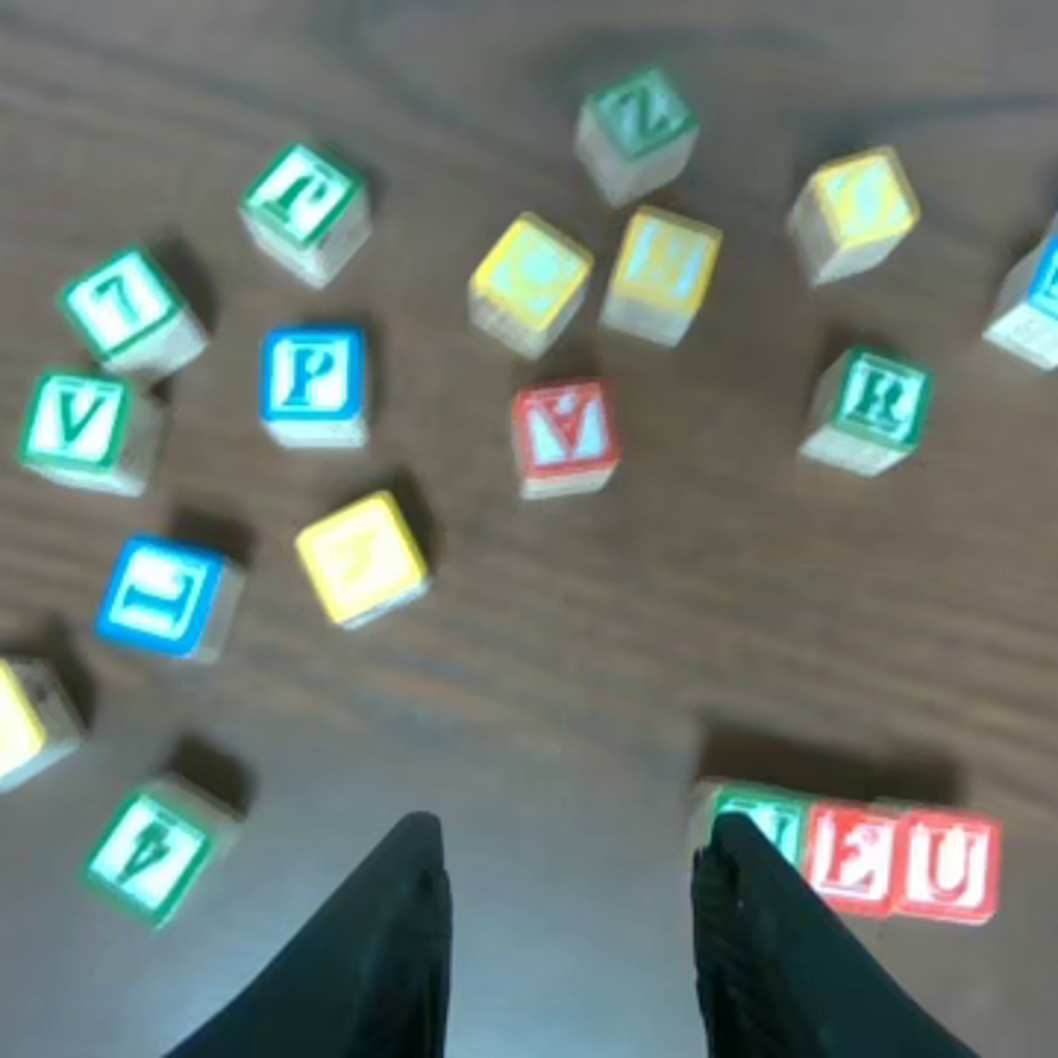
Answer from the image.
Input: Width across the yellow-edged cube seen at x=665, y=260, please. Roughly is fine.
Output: 3 centimetres.
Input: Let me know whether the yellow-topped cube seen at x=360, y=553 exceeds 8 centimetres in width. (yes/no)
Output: No.
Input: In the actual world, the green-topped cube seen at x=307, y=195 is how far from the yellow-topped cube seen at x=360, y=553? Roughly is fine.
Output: 12 centimetres.
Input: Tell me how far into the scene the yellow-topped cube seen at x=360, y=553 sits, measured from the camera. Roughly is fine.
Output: 29 centimetres.
